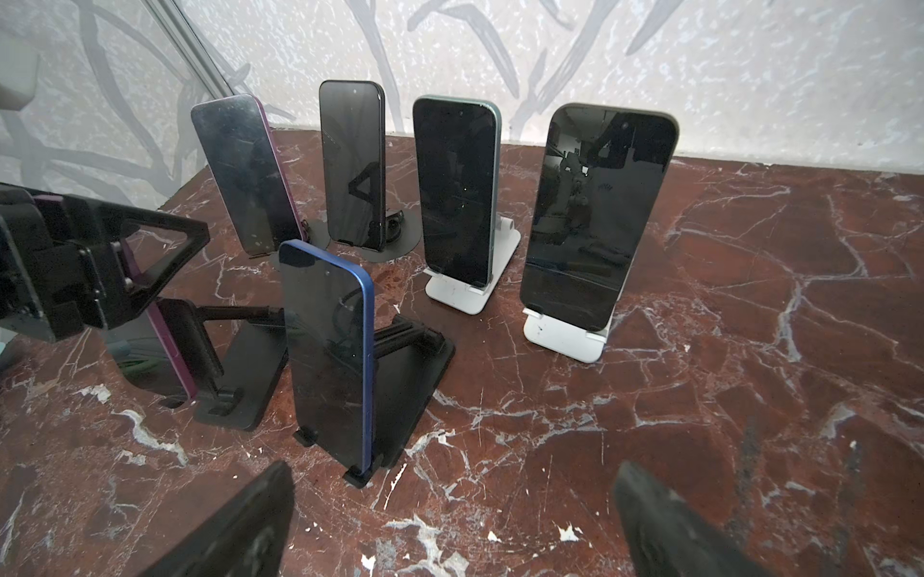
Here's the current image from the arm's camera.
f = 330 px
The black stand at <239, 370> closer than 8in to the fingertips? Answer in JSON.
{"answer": false}
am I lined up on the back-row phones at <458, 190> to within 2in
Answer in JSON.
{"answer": true}
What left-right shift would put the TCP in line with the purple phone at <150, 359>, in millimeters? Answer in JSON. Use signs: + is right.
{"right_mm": -217}
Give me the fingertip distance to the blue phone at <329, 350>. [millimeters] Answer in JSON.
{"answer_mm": 130}
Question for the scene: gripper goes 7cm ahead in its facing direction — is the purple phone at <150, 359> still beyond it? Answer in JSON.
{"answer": true}
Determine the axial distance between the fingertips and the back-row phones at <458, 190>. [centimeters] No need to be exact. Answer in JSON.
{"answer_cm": 21}
